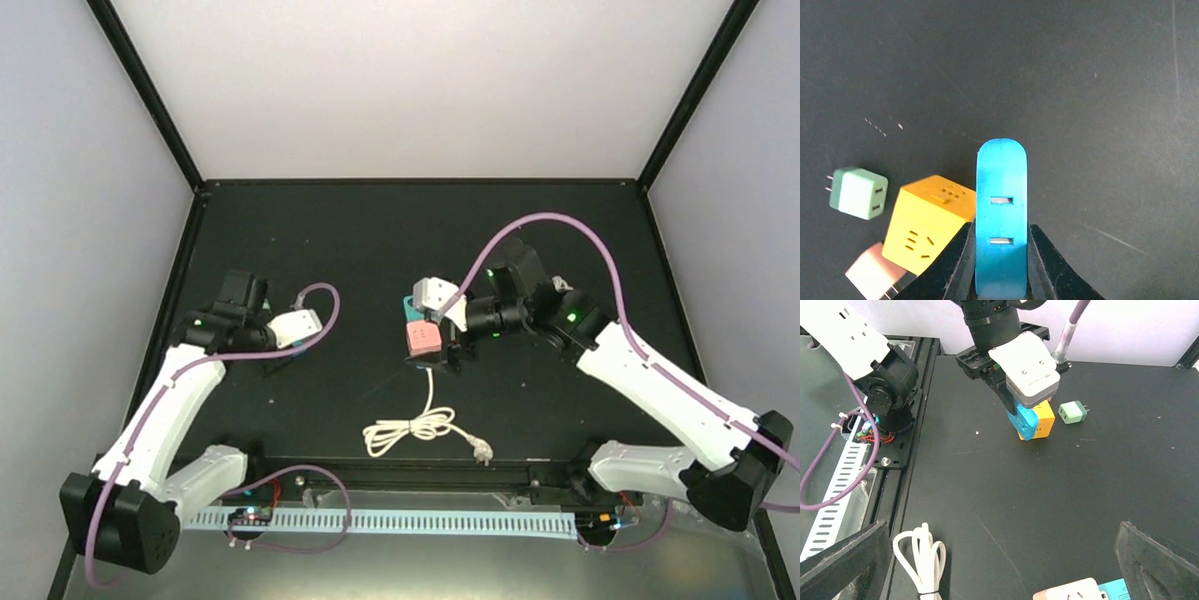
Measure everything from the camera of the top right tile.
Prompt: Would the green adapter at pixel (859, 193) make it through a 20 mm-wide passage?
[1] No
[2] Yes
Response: 1

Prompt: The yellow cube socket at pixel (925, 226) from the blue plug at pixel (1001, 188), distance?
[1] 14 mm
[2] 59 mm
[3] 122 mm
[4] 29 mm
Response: 3

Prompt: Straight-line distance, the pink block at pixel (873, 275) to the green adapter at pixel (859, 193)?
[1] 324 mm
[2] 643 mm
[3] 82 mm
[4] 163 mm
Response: 3

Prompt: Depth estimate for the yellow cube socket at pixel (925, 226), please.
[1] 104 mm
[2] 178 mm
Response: 2

